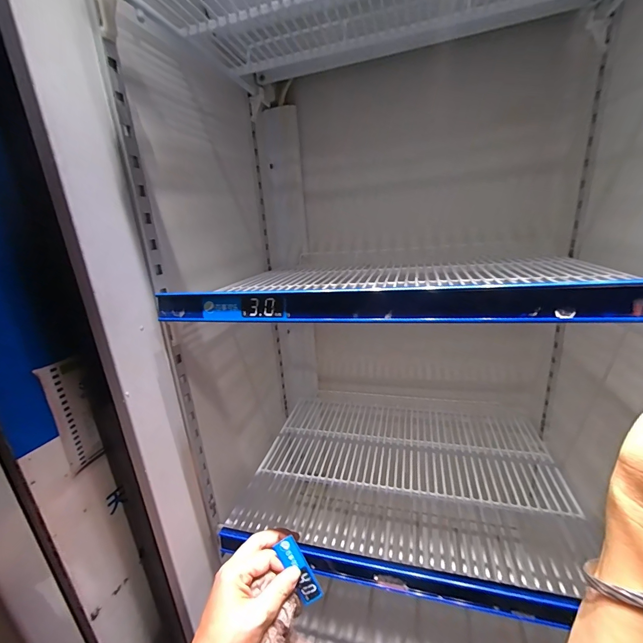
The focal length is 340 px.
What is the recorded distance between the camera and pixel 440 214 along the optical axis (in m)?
0.589

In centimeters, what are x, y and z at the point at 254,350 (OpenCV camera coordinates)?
(-11.0, 4.9, 54.6)

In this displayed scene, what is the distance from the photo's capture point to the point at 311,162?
62.0 centimetres

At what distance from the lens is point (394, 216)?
60.9cm

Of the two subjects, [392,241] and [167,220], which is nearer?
[167,220]

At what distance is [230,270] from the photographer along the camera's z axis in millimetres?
488

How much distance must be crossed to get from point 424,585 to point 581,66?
26.14 inches

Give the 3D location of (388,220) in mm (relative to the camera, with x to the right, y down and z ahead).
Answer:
(115, -173, 614)

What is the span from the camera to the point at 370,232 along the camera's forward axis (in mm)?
625

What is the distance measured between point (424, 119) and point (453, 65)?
70 mm

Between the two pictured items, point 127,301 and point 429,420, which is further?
point 429,420

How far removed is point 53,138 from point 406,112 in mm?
492

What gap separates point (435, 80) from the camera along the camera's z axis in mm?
539

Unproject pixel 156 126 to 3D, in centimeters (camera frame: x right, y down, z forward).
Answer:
(-16.7, -19.4, 34.9)

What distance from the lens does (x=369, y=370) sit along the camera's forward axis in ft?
2.278

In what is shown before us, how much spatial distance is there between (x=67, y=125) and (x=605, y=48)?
22.17 inches

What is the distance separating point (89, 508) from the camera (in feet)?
1.101

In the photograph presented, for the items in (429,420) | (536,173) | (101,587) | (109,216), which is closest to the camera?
(109,216)

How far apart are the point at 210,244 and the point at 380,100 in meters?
0.362

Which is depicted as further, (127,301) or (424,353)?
(424,353)

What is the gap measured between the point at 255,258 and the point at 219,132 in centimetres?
17.7

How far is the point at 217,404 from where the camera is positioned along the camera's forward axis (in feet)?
1.446

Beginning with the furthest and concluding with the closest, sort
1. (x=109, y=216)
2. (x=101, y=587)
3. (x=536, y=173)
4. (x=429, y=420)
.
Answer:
(x=429, y=420) > (x=536, y=173) > (x=101, y=587) > (x=109, y=216)
